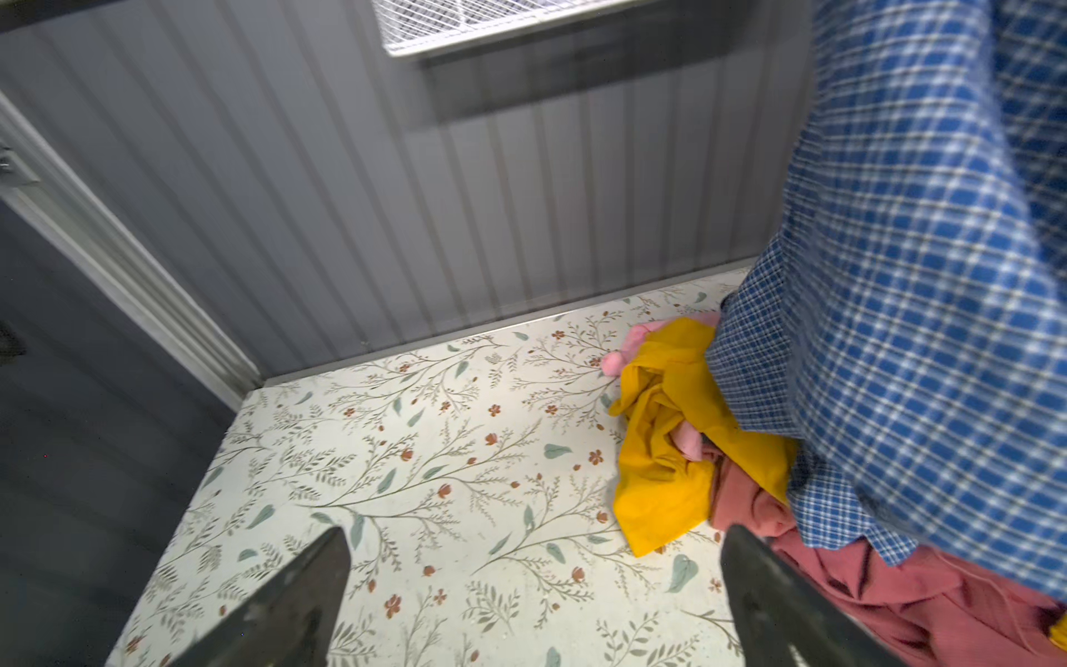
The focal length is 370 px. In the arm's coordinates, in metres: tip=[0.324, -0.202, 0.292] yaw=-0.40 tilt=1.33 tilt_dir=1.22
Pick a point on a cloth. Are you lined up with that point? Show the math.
Cloth: pixel (887, 351)
Where the gripper would land, going straight down: below the image
Gap right in the image ≈ 0.109 m
Gap up in the image ≈ 0.041 m
Image right, in the arm's axes = (cos(yaw), sin(yaw)) = (cos(-0.40), sin(-0.40)) = (0.921, -0.389)
Image up, in the arm's axes = (-sin(yaw), cos(yaw)) = (0.389, 0.921)
Move = gap right × image right + gap up × image up = 0.109 × (0.921, -0.389) + 0.041 × (0.389, 0.921) = (0.116, -0.005) m
Target = tip + move = (0.324, -0.202) + (0.116, -0.005) = (0.440, -0.207) m
Distance to move = √(0.116² + (-0.005)²) = 0.116 m
Lined up (within 0.02 m)? 0.116 ≥ 0.02, so no
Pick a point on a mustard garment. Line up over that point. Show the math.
Mustard garment: pixel (672, 392)
Where the gripper would land, going straight down: below the image
Gap right in the image ≈ 0.103 m
Gap up in the image ≈ 0.195 m
Image right, in the arm's axes = (cos(yaw), sin(yaw)) = (cos(-0.40), sin(-0.40)) = (0.921, -0.389)
Image up, in the arm's axes = (-sin(yaw), cos(yaw)) = (0.389, 0.921)
Move = gap right × image right + gap up × image up = 0.103 × (0.921, -0.389) + 0.195 × (0.389, 0.921) = (0.171, 0.140) m
Target = tip + move = (0.324, -0.202) + (0.171, 0.140) = (0.495, -0.062) m
Distance to move = √(0.171² + 0.140²) = 0.221 m
Lined up to begin with (within 0.02 m)? 0.221 ≥ 0.02, so no
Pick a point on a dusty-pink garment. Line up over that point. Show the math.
Dusty-pink garment: pixel (687, 438)
Where the gripper would land, going straight down: below the image
Gap right in the image ≈ 0.112 m
Gap up in the image ≈ 0.169 m
Image right, in the arm's axes = (cos(yaw), sin(yaw)) = (cos(-0.40), sin(-0.40)) = (0.921, -0.389)
Image up, in the arm's axes = (-sin(yaw), cos(yaw)) = (0.389, 0.921)
Move = gap right × image right + gap up × image up = 0.112 × (0.921, -0.389) + 0.169 × (0.389, 0.921) = (0.169, 0.112) m
Target = tip + move = (0.324, -0.202) + (0.169, 0.112) = (0.493, -0.090) m
Distance to move = √(0.169² + 0.112²) = 0.203 m
Lined up to begin with (within 0.02 m)? 0.203 ≥ 0.02, so no
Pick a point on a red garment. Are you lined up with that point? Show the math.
Red garment: pixel (946, 612)
Where the gripper would land, going straight down: below the image
Gap right in the image ≈ 0.233 m
Gap up in the image ≈ 0.032 m
Image right, in the arm's axes = (cos(yaw), sin(yaw)) = (cos(-0.40), sin(-0.40)) = (0.921, -0.389)
Image up, in the arm's axes = (-sin(yaw), cos(yaw)) = (0.389, 0.921)
Move = gap right × image right + gap up × image up = 0.233 × (0.921, -0.389) + 0.032 × (0.389, 0.921) = (0.227, -0.061) m
Target = tip + move = (0.324, -0.202) + (0.227, -0.061) = (0.551, -0.263) m
Distance to move = √(0.227² + (-0.061)²) = 0.235 m
Lined up (within 0.02 m)? 0.235 ≥ 0.02, so no
